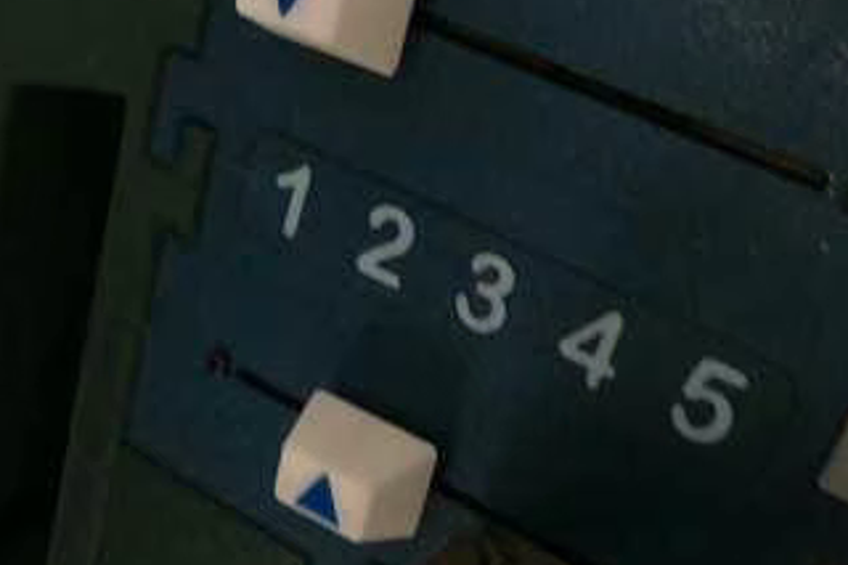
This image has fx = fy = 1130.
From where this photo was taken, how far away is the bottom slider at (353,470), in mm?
140 millimeters.
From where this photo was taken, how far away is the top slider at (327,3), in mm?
123 millimeters.
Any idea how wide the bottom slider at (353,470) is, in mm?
It measures about 20 millimeters.
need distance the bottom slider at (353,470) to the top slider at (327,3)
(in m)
About 0.055 meters, straight-line.
